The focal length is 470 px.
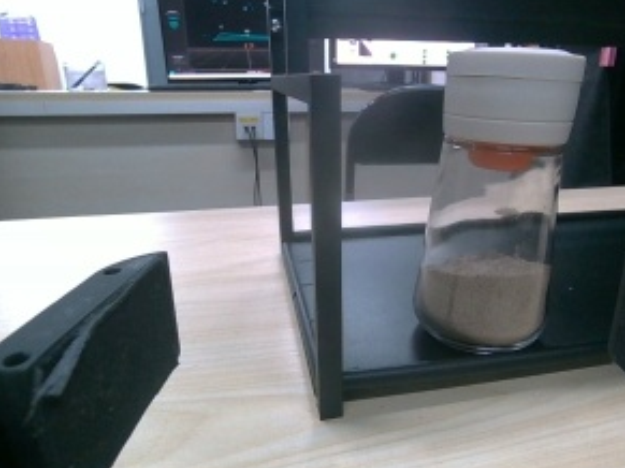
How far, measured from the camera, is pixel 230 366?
0.258 m

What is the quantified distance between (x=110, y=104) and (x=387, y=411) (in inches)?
55.96

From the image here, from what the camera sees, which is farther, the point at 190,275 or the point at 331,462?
the point at 190,275

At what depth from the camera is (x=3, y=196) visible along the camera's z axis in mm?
1462

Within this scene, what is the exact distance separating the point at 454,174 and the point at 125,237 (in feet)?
1.148

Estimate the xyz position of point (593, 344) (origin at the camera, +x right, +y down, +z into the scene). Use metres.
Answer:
(0.151, 0.059, 0.238)

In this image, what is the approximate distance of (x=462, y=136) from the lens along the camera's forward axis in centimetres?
20.7

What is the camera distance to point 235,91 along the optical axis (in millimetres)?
1515

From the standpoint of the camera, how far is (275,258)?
1.360 ft

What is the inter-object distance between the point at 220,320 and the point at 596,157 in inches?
54.14

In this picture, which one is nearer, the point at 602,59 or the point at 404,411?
the point at 404,411

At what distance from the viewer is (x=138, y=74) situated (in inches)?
135.61

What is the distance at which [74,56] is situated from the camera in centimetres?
342.4

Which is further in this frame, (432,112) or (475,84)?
(432,112)

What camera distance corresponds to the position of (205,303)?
332 mm

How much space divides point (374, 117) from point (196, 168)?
72.1 centimetres

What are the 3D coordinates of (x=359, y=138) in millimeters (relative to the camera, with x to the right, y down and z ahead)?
(106, -211, 1035)
